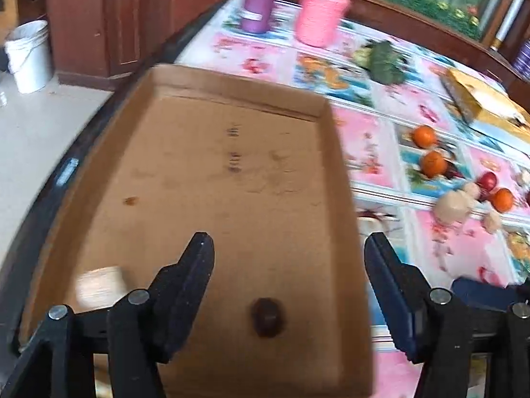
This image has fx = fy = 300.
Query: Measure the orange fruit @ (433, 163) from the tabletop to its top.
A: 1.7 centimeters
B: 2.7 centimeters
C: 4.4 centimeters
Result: B
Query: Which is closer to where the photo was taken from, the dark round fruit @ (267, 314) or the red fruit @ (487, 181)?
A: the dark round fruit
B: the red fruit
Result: A
